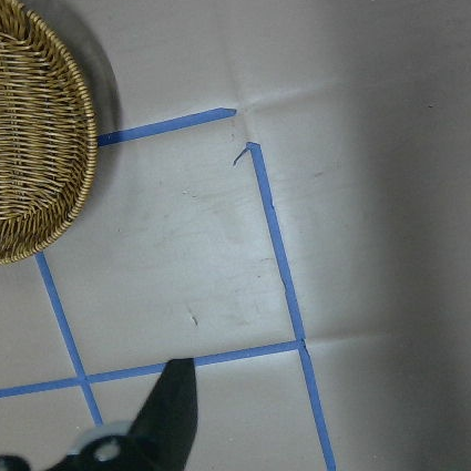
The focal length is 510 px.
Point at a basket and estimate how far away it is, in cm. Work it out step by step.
Location: (20, 132)
Edge pixels: (19, 1), (19, 258)
Apparent span = 258 - 1 = 257 px
True span ≈ 22.3 cm
Distance = focal length · true span / apparent span = 510 · 22.3 / 257 = 44.3 cm
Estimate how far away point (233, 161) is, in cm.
47.3
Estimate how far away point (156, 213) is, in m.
0.49
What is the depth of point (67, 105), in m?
0.47
